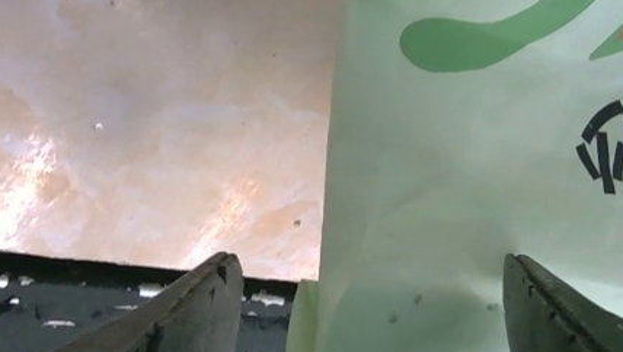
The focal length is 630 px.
Does point x=156, y=198 appear closer to the camera than point x=435, y=61 in this picture? Answer yes or no.
no

How far back from the lens is point x=529, y=163? [cm]
15.2 centimeters

How much distance lies between point x=529, y=163 and point x=435, y=61, point to point? [cm]
3.8 centimeters

what's the real distance point x=96, y=250 to point x=90, y=109
[cm]
5.3 centimeters

How far off is point x=156, y=198 from point x=491, y=58? [cm]
10.1 centimeters

Tell me the distance from the camera to point x=96, y=250. [cm]
19.1 centimeters

Depth of point x=90, y=109 from the viewer? [cm]
15.5 centimeters

Please tell me the depth of point x=366, y=47 as seen from the camera. [cm]
12.8 centimeters

